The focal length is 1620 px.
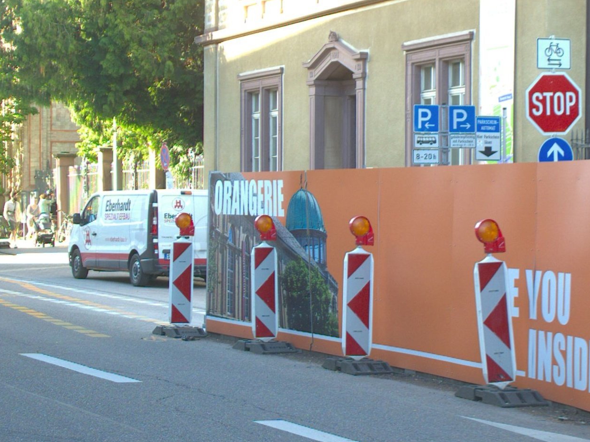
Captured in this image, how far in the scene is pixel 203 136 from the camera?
44.5m

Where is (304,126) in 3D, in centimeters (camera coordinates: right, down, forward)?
(22, -213, 3678)

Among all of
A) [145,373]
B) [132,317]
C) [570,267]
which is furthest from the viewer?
[132,317]

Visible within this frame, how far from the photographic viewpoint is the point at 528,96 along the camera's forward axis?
27.8 meters

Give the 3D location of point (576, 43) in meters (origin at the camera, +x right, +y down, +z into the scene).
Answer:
(4.00, -2.50, 22.97)

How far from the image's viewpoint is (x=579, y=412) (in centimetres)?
1286

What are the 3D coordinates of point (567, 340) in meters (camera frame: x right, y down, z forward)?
(2.22, 0.96, 13.16)

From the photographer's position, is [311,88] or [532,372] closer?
[532,372]

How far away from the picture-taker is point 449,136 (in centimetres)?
2474

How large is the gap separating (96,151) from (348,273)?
39629mm

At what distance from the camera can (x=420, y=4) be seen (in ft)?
103

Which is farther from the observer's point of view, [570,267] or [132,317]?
[132,317]

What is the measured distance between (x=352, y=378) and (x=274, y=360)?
2699 millimetres

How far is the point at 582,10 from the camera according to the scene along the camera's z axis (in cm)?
2696

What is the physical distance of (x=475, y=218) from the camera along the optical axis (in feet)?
47.8

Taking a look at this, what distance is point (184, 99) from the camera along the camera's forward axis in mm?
44455

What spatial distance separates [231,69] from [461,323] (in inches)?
1050

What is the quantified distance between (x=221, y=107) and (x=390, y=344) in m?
25.9

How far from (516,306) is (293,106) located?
24.0 metres

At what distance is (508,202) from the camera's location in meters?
14.1

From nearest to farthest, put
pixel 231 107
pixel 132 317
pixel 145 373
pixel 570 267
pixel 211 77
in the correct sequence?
pixel 570 267
pixel 145 373
pixel 132 317
pixel 231 107
pixel 211 77

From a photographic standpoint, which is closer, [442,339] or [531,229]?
[531,229]

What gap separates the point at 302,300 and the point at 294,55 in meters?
22.0
